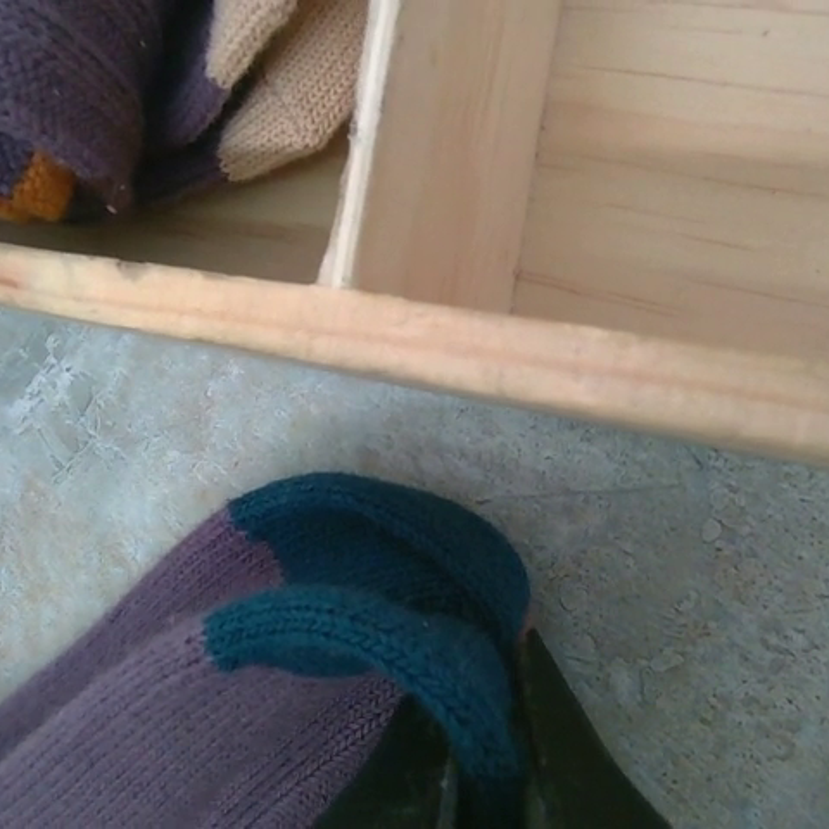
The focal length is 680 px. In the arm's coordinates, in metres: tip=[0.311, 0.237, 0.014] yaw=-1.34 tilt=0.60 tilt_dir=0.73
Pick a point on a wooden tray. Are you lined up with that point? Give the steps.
Wooden tray: at (748, 242)
Spot straight below the gripper: (502, 648)
Error right in the image ≈ 0.036 m
Error up in the image ≈ 0.057 m
Image right, in the arm's axes = (cos(yaw), sin(yaw)) = (cos(-1.34), sin(-1.34)) = (0.229, -0.973)
Image up, in the arm's axes = (-sin(yaw), cos(yaw)) = (0.973, 0.229)
Move = error right * image right + error up * image up = 0.036 * (0.229, -0.973) + 0.057 * (0.973, 0.229) = (0.064, -0.022) m
Target = tip + move = (0.311, 0.237) + (0.064, -0.022) = (0.375, 0.215) m
Length of the move = sqrt(0.064^2 + (-0.022)^2) = 0.068 m
Lined up (within 0.02 m)? 0.068 >= 0.02, so no
